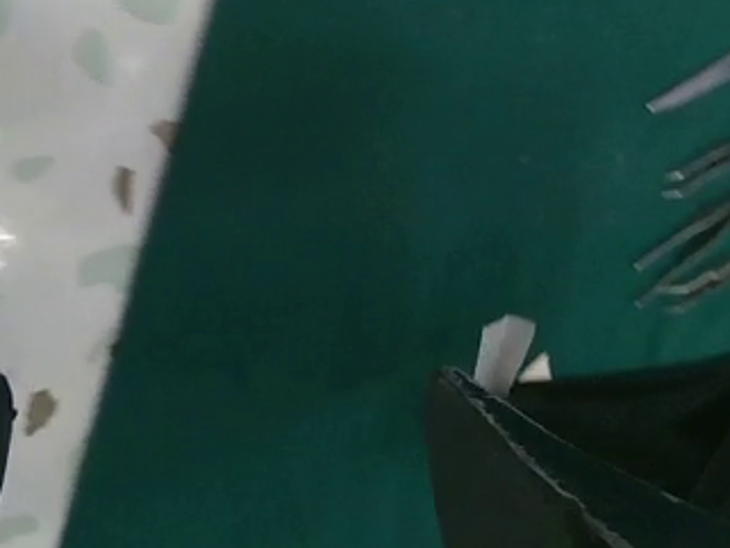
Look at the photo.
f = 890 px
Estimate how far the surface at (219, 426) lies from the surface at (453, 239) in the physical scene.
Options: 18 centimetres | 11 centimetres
11 centimetres
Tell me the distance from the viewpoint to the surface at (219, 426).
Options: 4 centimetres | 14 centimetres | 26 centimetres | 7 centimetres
26 centimetres
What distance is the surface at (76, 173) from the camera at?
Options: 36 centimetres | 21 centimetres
21 centimetres
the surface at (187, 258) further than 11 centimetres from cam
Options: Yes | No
Yes
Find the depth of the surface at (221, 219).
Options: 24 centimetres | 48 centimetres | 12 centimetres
24 centimetres
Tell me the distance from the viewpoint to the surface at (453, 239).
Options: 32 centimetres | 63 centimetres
32 centimetres
